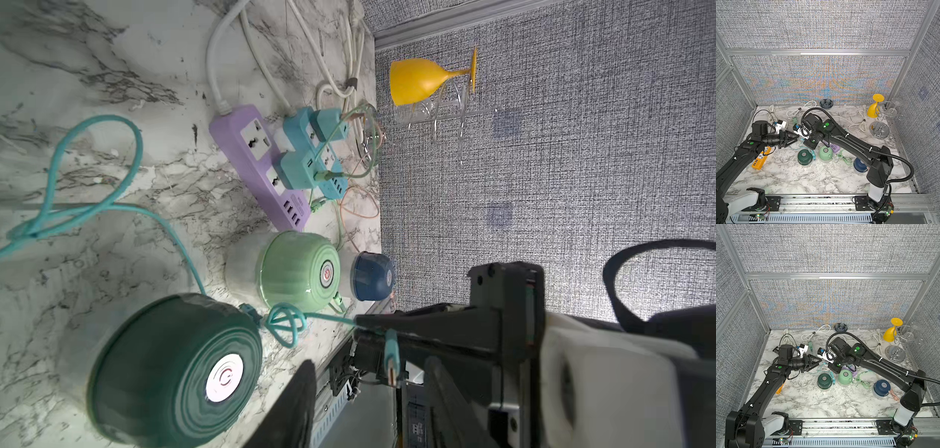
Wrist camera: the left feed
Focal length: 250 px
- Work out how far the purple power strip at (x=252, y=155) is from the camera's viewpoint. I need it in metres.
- Maybe 0.278 m.
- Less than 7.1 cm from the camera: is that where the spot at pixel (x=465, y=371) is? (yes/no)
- no
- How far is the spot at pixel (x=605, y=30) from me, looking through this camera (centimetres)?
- Maybe 54.8 cm.
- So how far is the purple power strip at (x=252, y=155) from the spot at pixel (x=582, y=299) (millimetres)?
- About 834 mm.
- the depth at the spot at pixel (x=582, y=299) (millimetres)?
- The camera is 660 mm from the spot at pixel (x=582, y=299).
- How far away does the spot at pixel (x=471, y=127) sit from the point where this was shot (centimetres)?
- Close to 68.6 cm.
